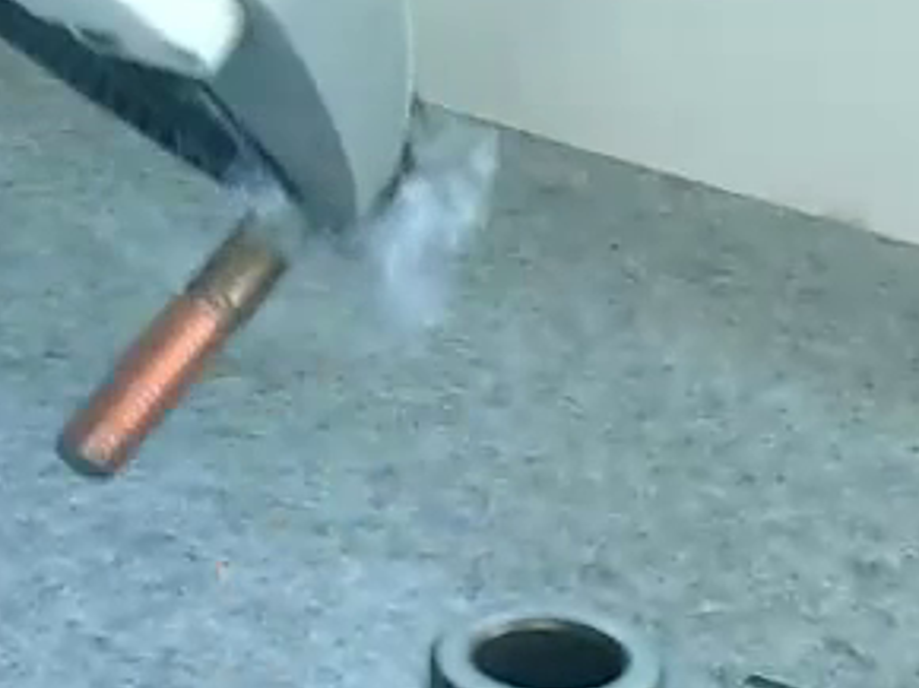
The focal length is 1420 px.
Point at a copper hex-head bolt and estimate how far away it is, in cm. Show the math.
Position in the image: (179, 344)
Edges: (76, 466), (264, 243)
Apparent size = √((264 − 76)² + (466 − 243)²) = 292 px
Physical size ≈ 4.0 cm
Distance from the camera = focal length × physical size / apparent size = 1420 × 4.0 / 292 = 19.5 cm
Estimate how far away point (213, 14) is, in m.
0.14
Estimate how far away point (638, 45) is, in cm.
50.3
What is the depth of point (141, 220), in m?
0.46
